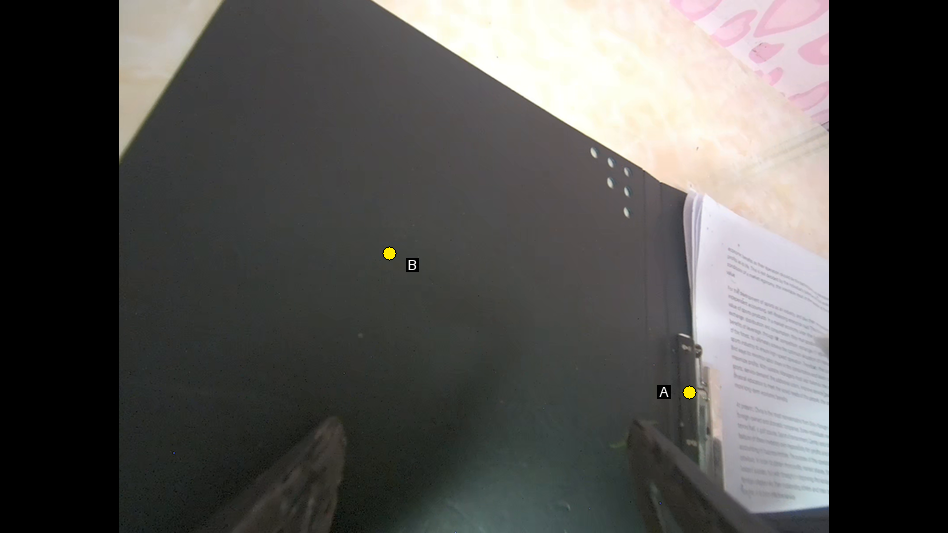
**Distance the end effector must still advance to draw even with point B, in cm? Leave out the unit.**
4.5

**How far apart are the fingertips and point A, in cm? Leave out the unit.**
14.7

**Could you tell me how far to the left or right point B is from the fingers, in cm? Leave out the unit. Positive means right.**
-3.5

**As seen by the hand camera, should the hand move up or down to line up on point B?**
up

